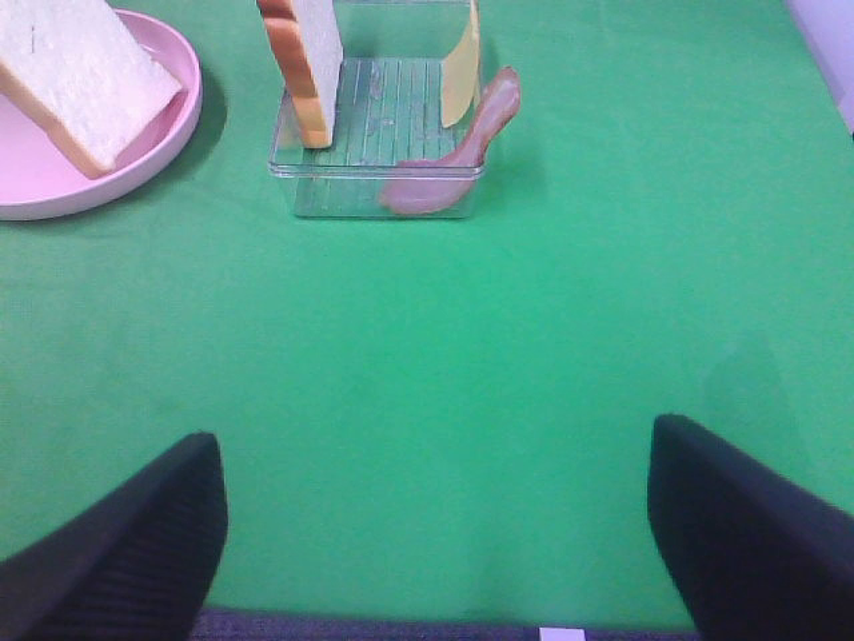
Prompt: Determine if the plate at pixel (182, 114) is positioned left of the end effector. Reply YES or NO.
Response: YES.

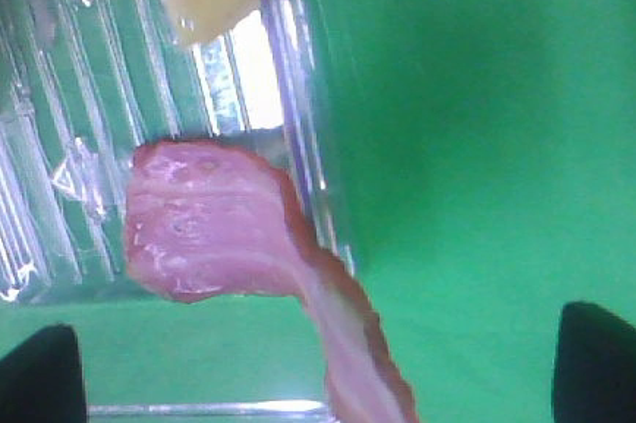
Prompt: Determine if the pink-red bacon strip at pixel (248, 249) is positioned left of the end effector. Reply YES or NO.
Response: YES.

